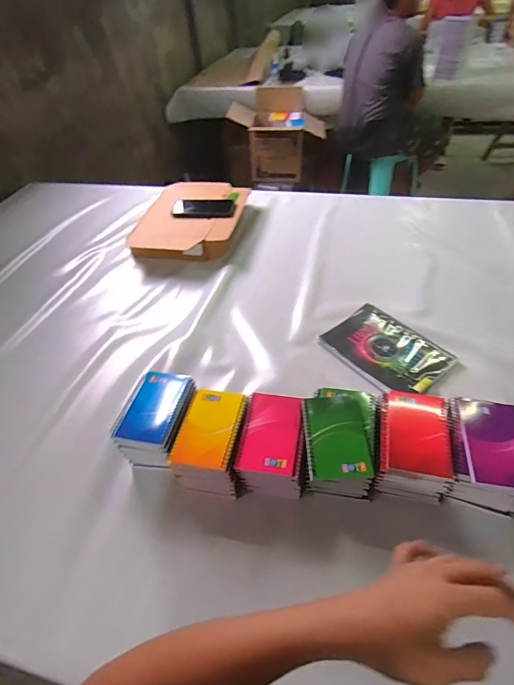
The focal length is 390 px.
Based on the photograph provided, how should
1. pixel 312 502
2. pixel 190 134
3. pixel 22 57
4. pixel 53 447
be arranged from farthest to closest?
pixel 190 134 → pixel 22 57 → pixel 53 447 → pixel 312 502

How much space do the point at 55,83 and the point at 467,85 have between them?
5.848 feet

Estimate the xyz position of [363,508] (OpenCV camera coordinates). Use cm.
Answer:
(15.0, 23.4, 55.3)

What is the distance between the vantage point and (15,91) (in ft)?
4.44

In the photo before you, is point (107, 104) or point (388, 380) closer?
point (388, 380)

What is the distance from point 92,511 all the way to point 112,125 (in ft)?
6.47

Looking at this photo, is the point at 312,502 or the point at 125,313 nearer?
the point at 312,502

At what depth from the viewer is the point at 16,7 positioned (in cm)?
131.0

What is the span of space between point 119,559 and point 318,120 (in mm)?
2237

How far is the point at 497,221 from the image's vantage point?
102.0 centimetres

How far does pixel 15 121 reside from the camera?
4.562 ft

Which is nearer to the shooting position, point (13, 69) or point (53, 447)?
point (53, 447)

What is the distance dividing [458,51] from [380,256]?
1.64 m

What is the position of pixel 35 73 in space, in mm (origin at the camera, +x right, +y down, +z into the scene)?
(-783, -951, 1384)

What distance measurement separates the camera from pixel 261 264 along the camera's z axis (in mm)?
979

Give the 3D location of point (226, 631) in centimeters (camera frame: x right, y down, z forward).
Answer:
(-2.3, 21.4, 29.0)

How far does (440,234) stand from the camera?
1.04 m

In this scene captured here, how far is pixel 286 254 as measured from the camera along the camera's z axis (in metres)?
1.01

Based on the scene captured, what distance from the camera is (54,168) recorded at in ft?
5.17

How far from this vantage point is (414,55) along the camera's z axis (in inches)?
63.49

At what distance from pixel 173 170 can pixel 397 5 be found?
137.0 cm

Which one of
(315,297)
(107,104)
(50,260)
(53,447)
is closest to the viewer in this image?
(53,447)

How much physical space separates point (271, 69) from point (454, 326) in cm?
201.9
